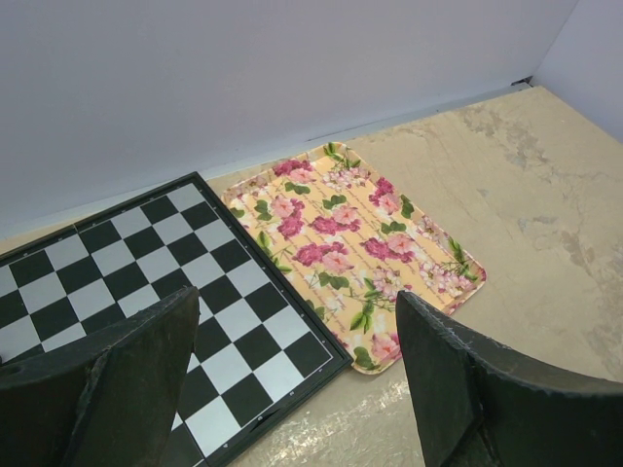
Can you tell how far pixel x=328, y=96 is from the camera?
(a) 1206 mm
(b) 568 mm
(b) 568 mm
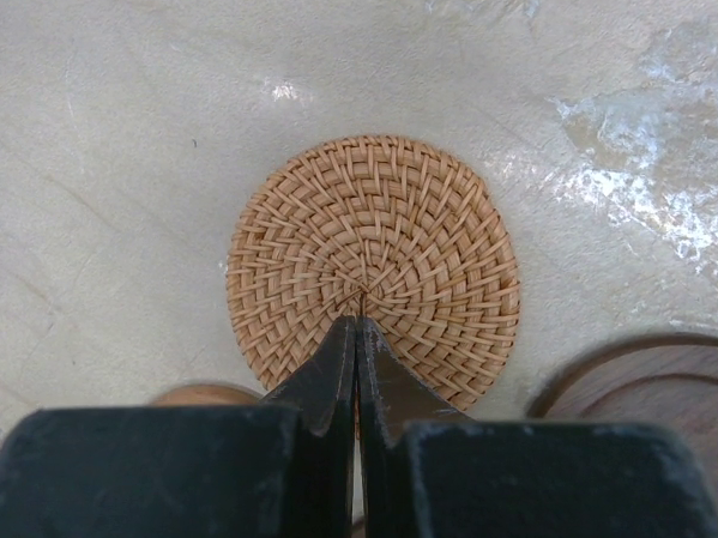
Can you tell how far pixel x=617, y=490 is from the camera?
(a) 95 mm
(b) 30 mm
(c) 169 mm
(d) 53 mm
(b) 30 mm
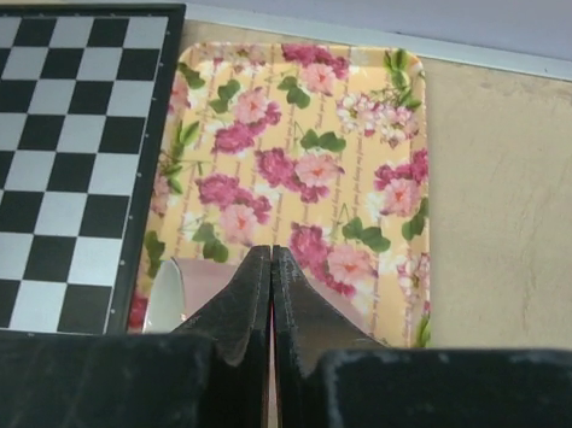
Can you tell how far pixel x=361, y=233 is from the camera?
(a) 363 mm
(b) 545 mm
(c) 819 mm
(a) 363 mm
